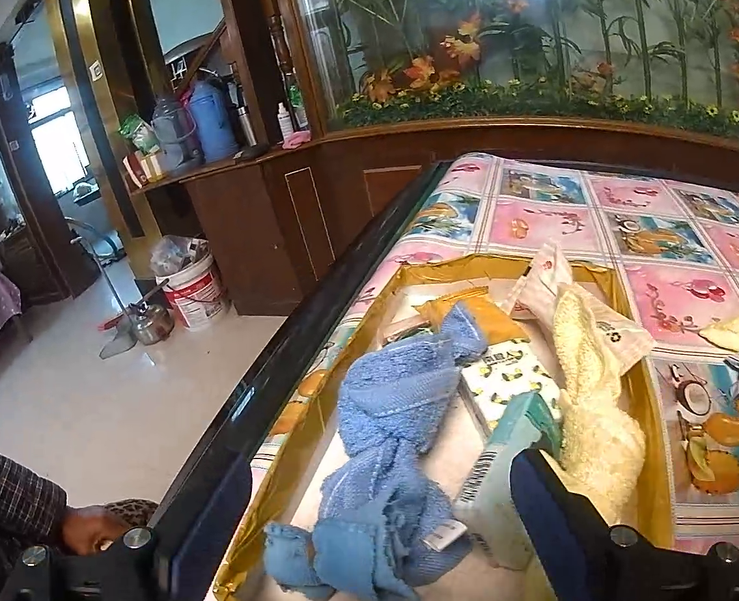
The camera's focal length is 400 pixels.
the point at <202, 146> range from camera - 1.53 m
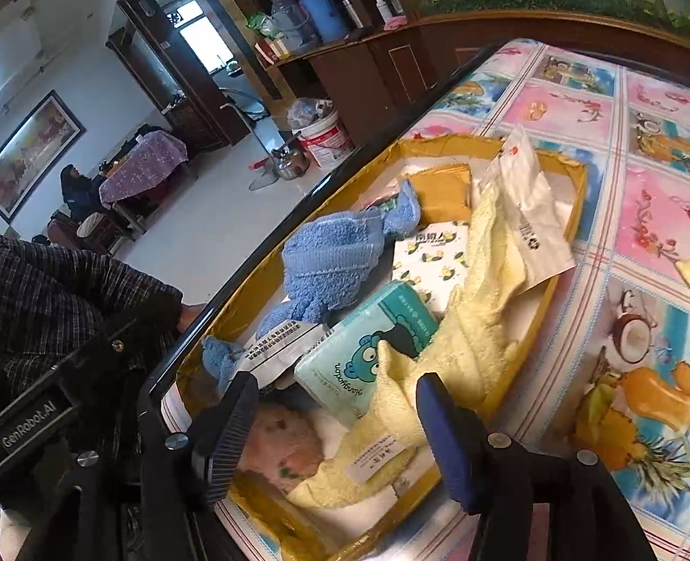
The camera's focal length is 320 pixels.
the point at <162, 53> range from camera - 2.38 m
